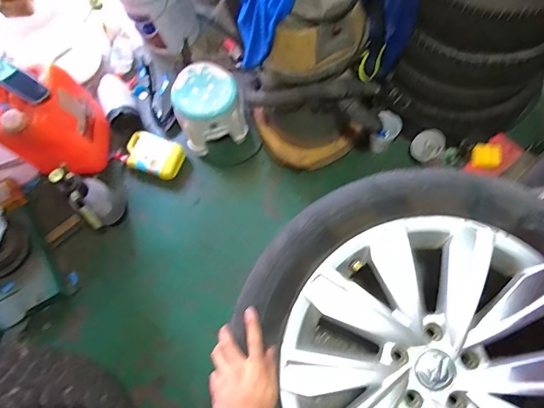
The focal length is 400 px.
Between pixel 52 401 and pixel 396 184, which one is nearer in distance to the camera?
pixel 396 184

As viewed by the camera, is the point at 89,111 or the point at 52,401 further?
the point at 89,111

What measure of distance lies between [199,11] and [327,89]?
1.000m

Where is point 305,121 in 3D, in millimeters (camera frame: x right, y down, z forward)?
(121, -274, 1374)

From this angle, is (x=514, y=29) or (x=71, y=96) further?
(x=71, y=96)

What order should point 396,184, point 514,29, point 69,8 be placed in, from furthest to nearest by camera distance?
point 69,8 → point 514,29 → point 396,184

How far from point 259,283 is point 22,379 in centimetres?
63.4

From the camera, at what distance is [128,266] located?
61.49 inches

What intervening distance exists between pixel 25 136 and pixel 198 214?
0.612 metres

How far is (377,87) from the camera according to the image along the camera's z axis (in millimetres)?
1191

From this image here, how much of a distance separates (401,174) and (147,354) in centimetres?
118.3

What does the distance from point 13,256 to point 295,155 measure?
105.7 cm

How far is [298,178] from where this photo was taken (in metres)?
1.577

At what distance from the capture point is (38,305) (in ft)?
4.792

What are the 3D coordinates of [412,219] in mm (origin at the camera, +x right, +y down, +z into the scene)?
(227, 27, 617)

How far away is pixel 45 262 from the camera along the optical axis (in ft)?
4.956

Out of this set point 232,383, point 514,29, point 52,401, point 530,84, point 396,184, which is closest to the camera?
point 232,383

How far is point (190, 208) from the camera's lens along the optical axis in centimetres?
161.1

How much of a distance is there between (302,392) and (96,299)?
1171 millimetres

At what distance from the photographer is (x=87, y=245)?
5.148ft

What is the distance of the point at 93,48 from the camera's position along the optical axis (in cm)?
180.3

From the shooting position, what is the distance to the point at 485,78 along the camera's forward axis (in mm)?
1151

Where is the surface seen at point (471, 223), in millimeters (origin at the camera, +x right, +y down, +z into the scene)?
(315, 31, 597)
